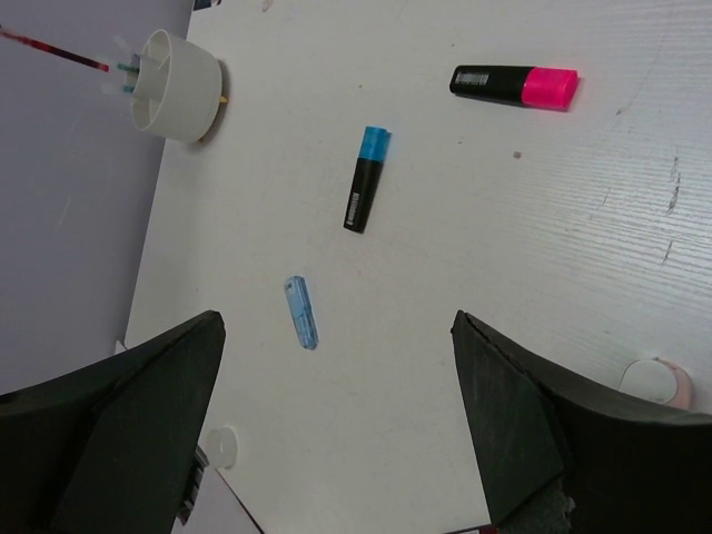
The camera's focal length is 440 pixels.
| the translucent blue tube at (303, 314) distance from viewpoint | 19.3 in |
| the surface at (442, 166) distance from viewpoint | 15.4 in |
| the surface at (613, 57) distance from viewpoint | 11.8 in |
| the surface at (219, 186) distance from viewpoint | 26.2 in |
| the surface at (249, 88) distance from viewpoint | 24.8 in |
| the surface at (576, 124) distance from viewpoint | 12.3 in |
